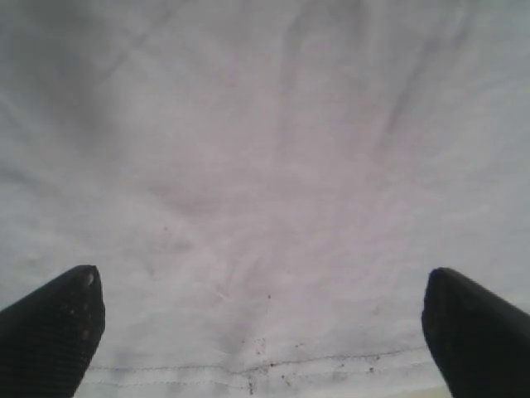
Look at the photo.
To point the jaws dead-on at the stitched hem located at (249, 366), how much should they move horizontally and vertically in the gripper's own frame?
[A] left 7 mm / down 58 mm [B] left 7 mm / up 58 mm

A

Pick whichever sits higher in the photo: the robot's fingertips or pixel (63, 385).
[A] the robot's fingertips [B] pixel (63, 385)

A

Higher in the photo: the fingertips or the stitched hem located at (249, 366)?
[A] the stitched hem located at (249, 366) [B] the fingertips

B

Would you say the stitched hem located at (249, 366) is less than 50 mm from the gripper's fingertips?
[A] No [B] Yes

A

